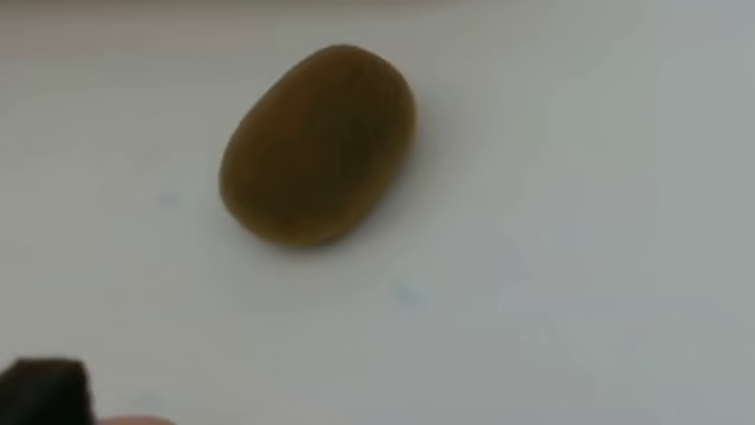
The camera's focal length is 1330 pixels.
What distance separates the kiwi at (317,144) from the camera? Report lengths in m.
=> 0.455 m
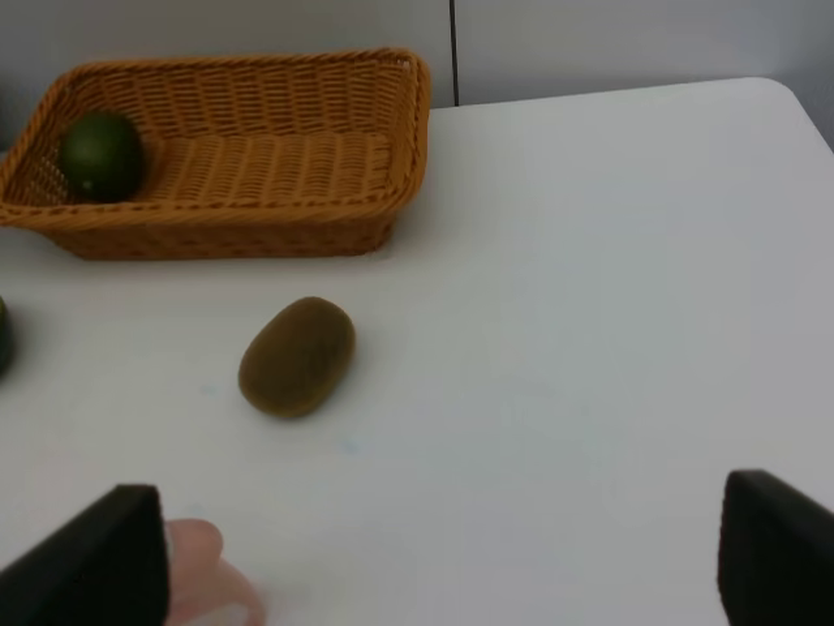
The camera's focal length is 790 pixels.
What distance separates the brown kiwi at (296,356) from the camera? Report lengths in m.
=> 0.455 m
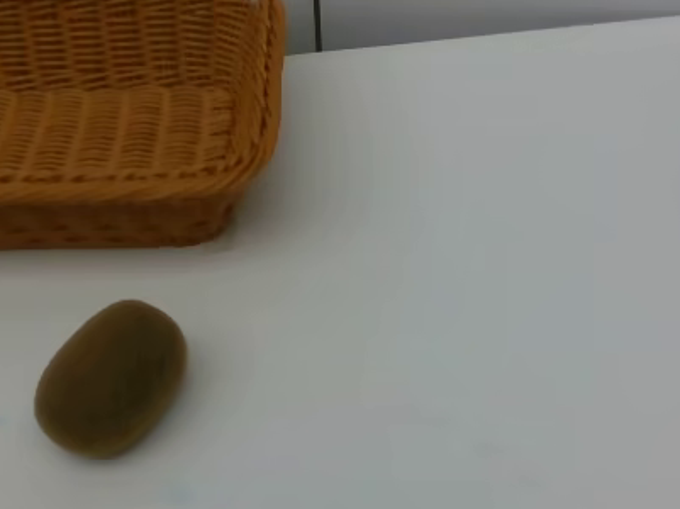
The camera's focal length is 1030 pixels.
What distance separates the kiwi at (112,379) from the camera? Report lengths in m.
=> 0.455 m
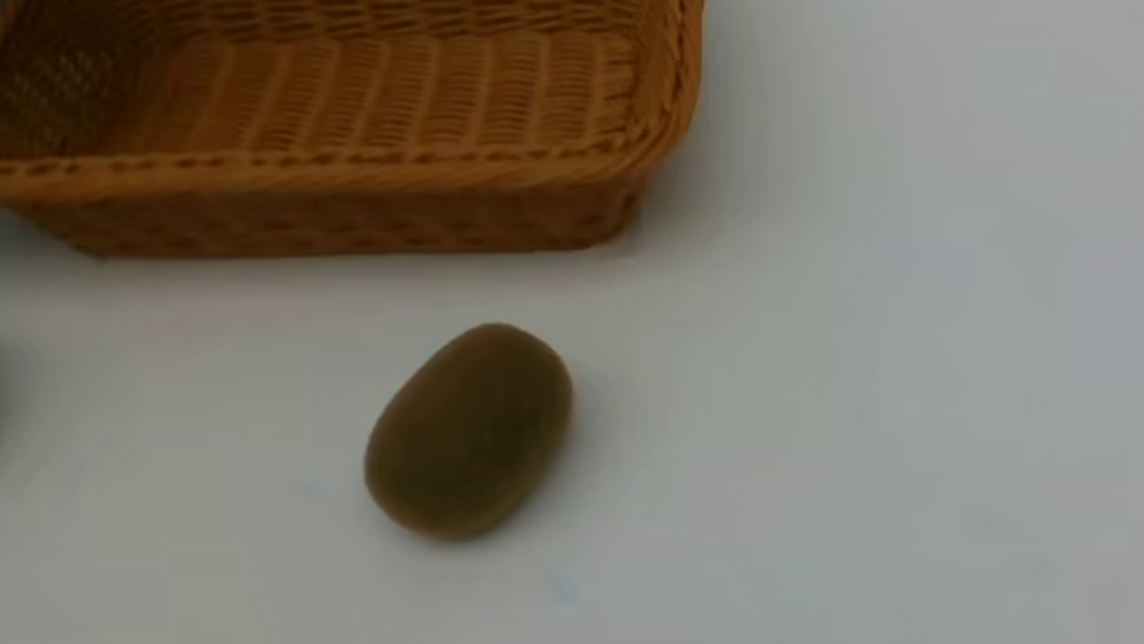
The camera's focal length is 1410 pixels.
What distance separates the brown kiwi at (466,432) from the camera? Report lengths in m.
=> 0.455 m
